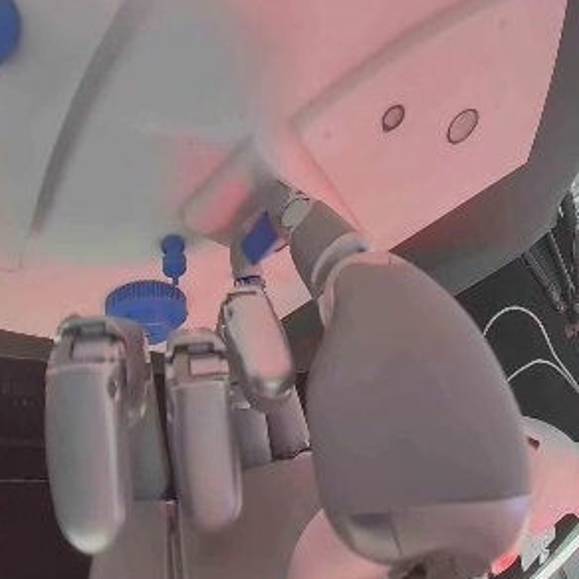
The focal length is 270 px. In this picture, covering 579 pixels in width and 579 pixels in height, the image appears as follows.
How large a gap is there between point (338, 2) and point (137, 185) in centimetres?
10.3

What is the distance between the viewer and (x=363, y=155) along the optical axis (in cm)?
12.7

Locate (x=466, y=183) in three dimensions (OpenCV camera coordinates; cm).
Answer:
(13.9, -6.9, 17.5)

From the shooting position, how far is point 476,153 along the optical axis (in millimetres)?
145

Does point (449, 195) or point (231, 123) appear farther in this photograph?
point (449, 195)

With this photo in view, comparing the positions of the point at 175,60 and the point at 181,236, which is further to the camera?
the point at 181,236

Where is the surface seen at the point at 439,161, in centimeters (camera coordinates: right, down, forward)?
(9.3, -6.6, 14.4)

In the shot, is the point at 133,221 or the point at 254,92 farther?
the point at 133,221

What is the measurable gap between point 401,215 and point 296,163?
0.101 metres

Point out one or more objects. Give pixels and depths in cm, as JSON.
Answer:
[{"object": "board", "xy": [425, 42], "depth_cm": 8.2}]

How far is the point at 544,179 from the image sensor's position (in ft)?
0.694

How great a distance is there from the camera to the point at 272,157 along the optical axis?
0.121m

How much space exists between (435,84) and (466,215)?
0.572 feet

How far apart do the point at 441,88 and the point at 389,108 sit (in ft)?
0.093

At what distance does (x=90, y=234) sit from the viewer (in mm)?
120

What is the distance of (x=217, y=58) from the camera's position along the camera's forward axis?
0.080 m

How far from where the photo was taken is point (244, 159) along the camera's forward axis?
0.114 metres

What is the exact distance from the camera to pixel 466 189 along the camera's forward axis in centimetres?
18.3
